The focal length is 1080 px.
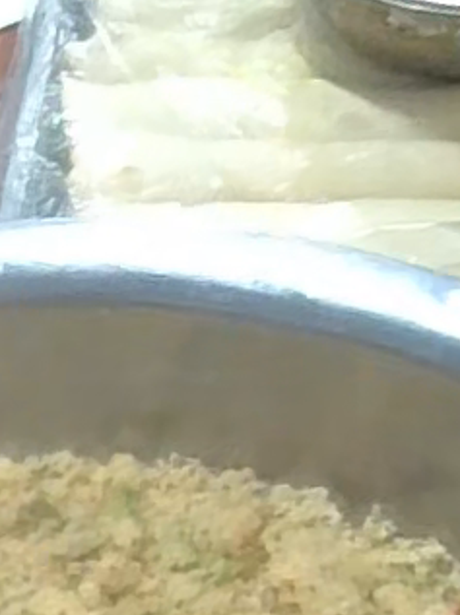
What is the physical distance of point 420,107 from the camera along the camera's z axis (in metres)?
0.617

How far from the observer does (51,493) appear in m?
0.408

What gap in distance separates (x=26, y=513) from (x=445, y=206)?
27.0 cm

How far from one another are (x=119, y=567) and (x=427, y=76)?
0.349m

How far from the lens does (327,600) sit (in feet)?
1.191

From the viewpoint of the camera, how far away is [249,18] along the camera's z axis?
2.172 ft

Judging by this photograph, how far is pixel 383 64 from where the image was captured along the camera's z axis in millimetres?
612

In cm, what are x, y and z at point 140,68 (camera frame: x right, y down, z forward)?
(-5.4, -14.4, 63.8)

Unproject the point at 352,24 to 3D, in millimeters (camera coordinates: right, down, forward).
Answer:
(68, -158, 590)

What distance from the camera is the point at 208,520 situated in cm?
40.3

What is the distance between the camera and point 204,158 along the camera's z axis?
599 mm

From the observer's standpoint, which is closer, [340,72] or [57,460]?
[57,460]

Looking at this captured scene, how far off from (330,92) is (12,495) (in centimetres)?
32.1

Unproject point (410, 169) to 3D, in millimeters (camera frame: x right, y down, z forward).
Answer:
(97, -75, 580)

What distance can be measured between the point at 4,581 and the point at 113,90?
331 millimetres

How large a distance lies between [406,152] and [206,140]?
11.2 cm

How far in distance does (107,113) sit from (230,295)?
0.266 m

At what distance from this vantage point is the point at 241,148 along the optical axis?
0.604 metres

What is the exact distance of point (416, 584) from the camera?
39.3cm
